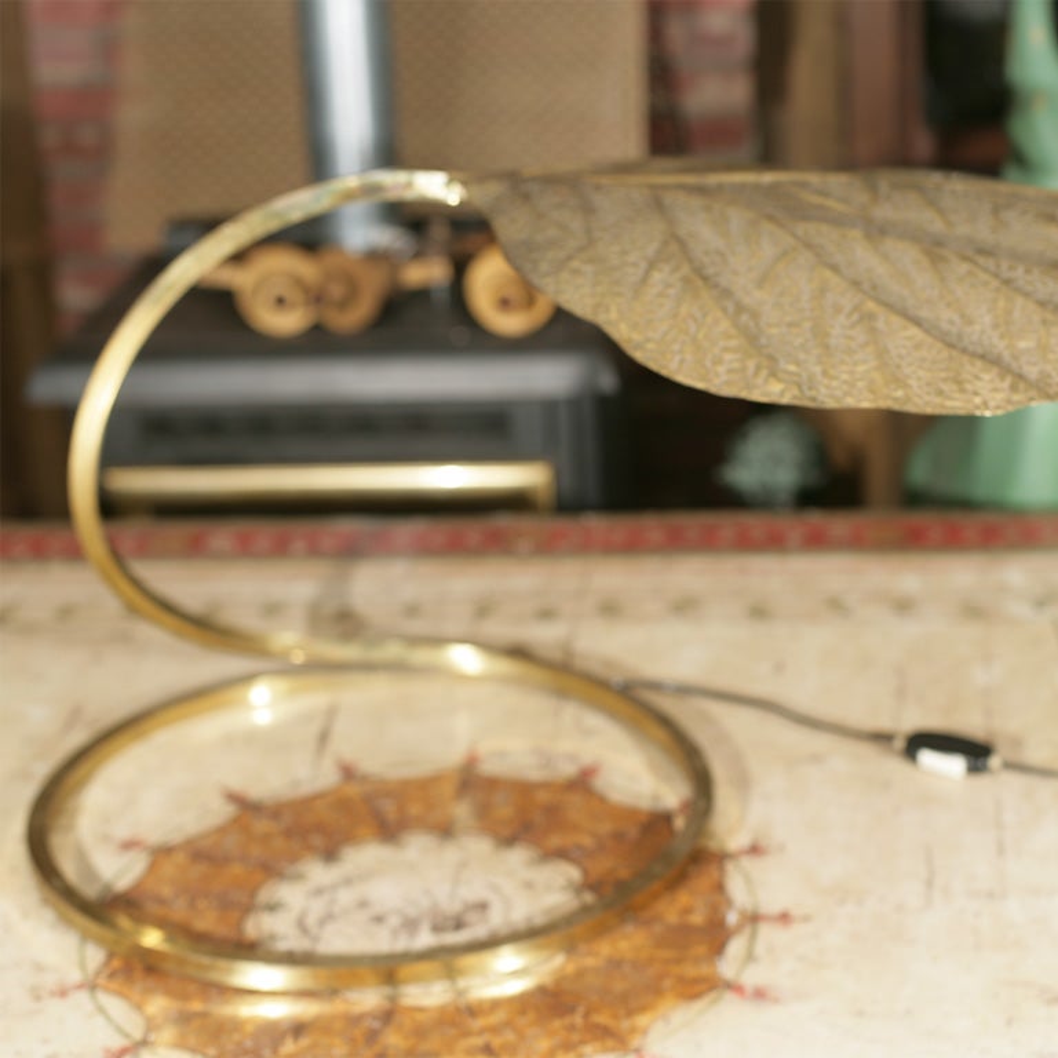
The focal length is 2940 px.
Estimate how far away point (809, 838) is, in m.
1.29
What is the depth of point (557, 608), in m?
1.52
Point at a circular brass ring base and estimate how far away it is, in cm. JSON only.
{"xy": [360, 970], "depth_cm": 118.4}
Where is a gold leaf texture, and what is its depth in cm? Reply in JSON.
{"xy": [900, 276], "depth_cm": 115.2}
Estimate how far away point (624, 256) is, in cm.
115.4
